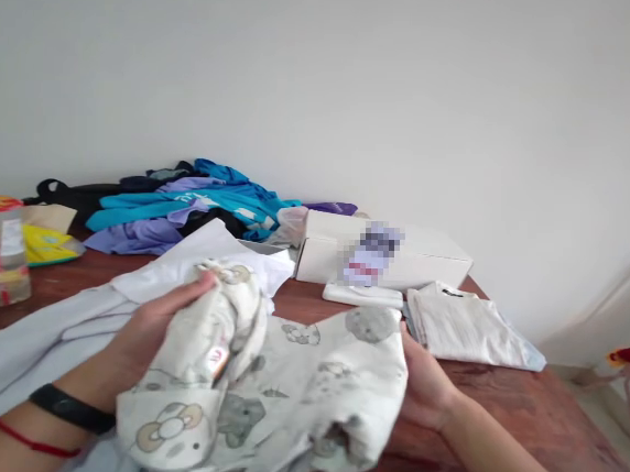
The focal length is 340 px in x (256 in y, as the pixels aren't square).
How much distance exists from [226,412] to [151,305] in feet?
0.475

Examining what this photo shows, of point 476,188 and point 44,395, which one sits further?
point 476,188

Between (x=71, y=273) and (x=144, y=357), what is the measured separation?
1.351ft

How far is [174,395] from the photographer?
0.241 m

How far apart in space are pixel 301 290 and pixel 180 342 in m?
0.391

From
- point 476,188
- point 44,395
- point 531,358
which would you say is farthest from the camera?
point 476,188

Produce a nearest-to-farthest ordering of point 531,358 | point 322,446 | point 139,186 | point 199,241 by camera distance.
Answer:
1. point 322,446
2. point 531,358
3. point 199,241
4. point 139,186

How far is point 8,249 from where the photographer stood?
474 mm

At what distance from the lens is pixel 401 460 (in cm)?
31.7

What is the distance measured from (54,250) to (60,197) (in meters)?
0.215

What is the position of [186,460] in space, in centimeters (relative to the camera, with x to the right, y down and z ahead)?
(-8.3, 19.2, 21.5)

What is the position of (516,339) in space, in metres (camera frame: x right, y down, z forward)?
(0.307, 0.208, 0.468)

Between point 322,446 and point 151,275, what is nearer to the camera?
point 322,446

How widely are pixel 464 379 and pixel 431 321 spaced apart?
12.0cm

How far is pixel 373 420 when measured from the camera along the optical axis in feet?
0.713

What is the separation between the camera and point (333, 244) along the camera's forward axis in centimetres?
61.6

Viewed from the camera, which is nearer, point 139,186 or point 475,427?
point 475,427

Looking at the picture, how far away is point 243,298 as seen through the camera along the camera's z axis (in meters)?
0.317

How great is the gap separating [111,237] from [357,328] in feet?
1.864

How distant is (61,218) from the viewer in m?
0.674

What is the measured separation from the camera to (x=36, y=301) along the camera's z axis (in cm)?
52.4

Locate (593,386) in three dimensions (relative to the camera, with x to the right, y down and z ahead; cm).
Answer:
(117.3, 83.3, 122.9)

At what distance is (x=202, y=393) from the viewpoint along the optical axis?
249 millimetres
